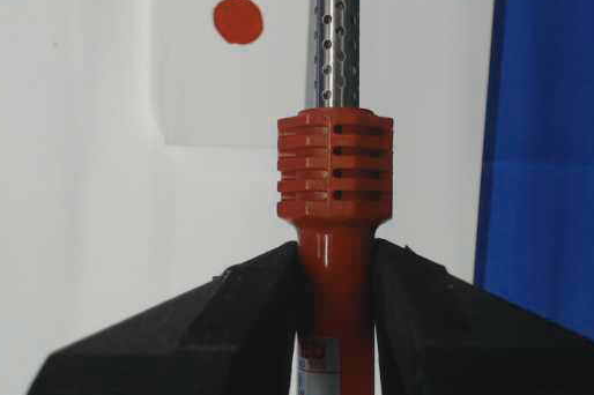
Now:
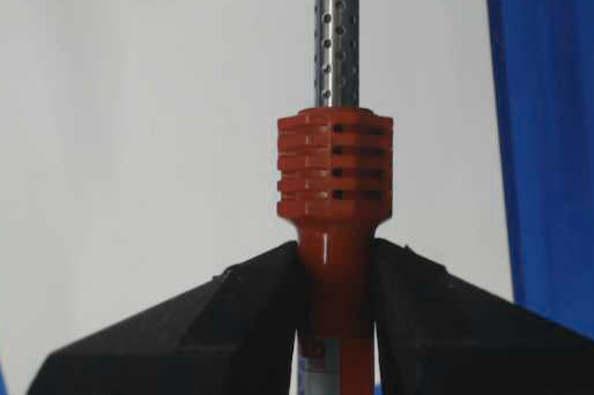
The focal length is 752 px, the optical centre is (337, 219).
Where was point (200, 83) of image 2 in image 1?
hidden
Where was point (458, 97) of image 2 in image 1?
hidden
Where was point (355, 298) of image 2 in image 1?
moved
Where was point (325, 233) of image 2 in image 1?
moved
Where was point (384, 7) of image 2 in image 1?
[407, 234]
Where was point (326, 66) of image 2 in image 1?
moved
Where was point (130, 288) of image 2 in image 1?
out of view
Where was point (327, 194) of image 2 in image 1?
moved
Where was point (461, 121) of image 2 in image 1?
hidden
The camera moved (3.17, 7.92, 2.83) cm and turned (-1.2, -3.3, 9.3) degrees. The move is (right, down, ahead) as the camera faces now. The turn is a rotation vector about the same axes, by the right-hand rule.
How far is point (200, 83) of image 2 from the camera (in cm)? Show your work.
Match in image 1: hidden, so can't triangulate
Estimated depth ≈ 30.1 cm
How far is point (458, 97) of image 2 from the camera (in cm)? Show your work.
Match in image 1: hidden, so can't triangulate
Estimated depth ≈ 32.0 cm
